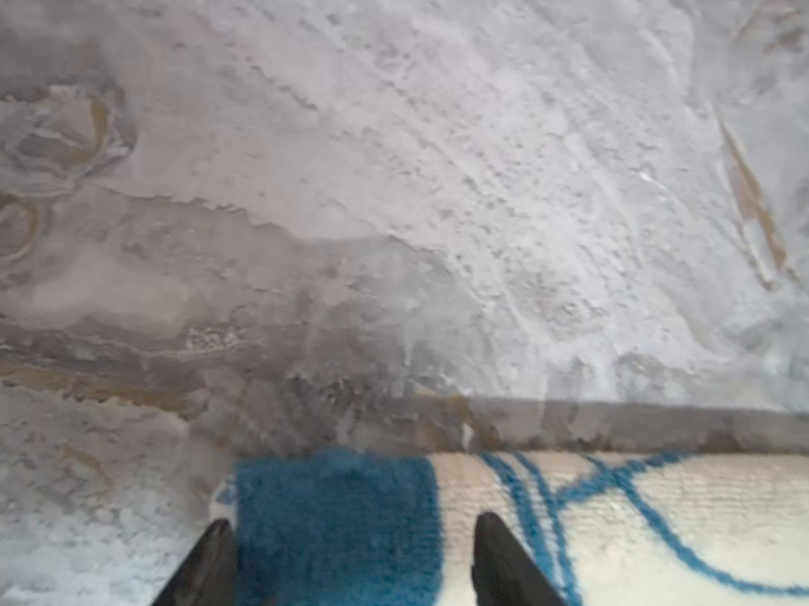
According to the wrist camera, the blue-cream cartoon towel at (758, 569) sits relative to the claw's center line at 4 cm down.
Laterally, the blue-cream cartoon towel lies away from the gripper tips by 12 cm right.
Measured along the approach axis, the fingertips are short of the blue-cream cartoon towel by 2 cm.
